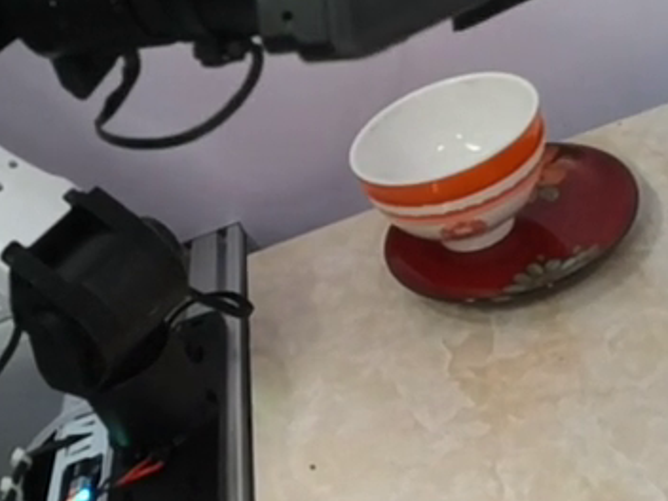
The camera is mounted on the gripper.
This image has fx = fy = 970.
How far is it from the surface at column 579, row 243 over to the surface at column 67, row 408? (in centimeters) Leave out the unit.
34.5
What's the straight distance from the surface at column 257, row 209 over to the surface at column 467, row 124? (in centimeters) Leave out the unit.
20.4
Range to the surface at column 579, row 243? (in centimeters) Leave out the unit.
56.2
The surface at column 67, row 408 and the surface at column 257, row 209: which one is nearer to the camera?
surface at column 67, row 408
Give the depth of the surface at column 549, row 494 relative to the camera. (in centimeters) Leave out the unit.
43.3
